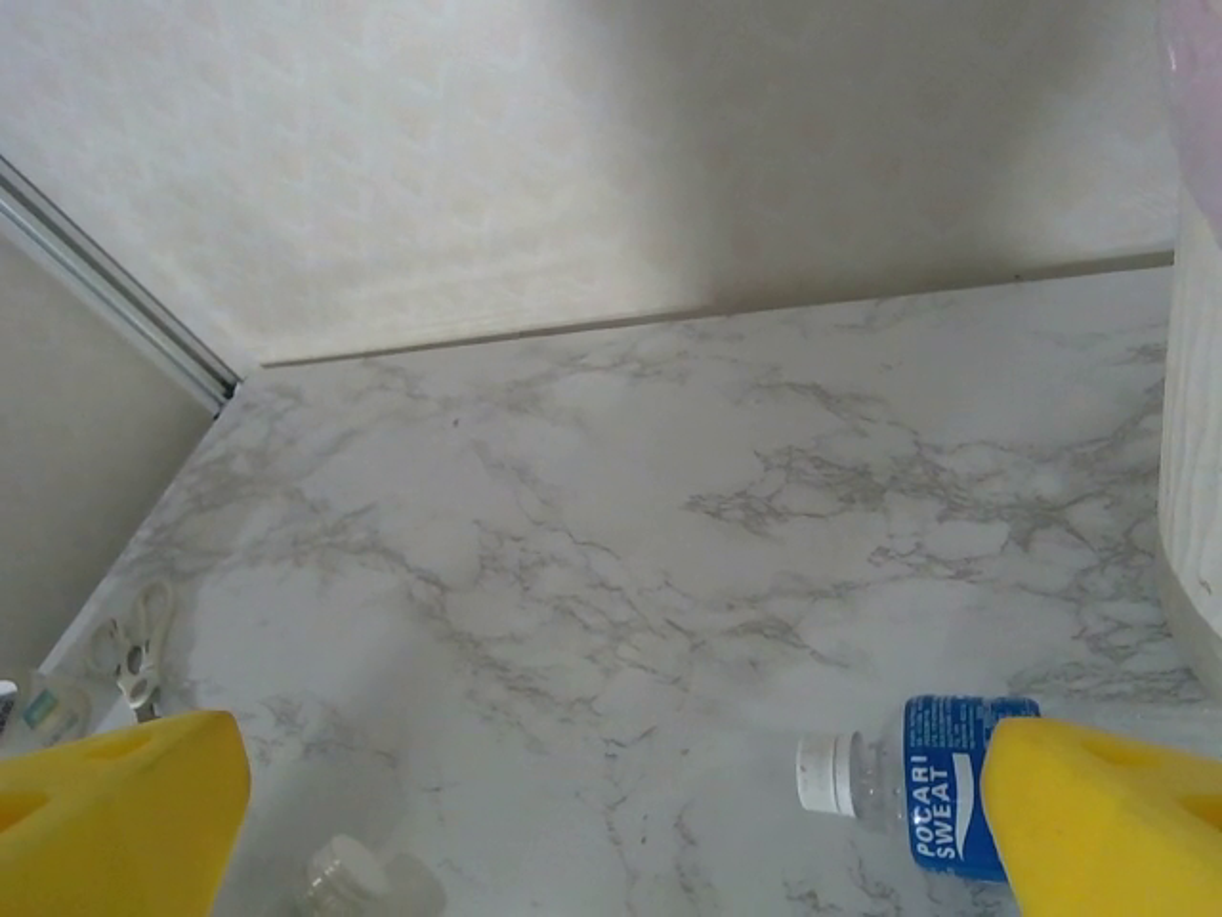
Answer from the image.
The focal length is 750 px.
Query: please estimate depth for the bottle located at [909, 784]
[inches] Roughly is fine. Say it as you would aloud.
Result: ten inches
